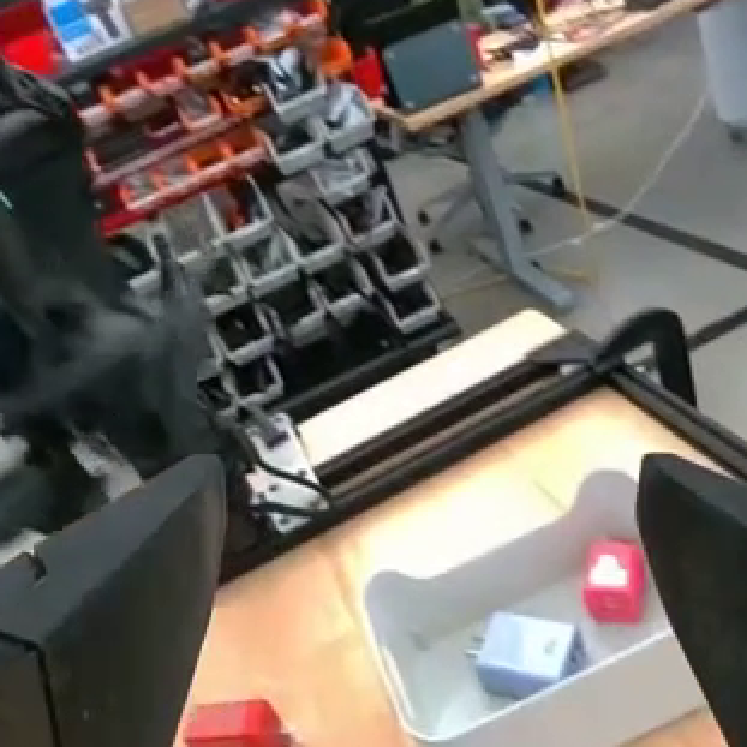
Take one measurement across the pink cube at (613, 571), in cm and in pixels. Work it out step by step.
Physical span ~ 5.2 cm
Edges: (613, 541), (613, 623)
Span in pixels = 623 - 541 = 82 px
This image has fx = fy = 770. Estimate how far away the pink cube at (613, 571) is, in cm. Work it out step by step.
Depth = focal length * physical span / span in pixels = 770 * 5.2 / 82 = 48.8 cm
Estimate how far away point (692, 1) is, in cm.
221.8
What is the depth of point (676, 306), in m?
2.317
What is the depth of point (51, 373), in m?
0.350
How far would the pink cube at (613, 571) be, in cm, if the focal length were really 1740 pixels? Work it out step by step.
Depth = focal length * physical span / span in pixels = 1740 * 5.2 / 82 = 110.3 cm
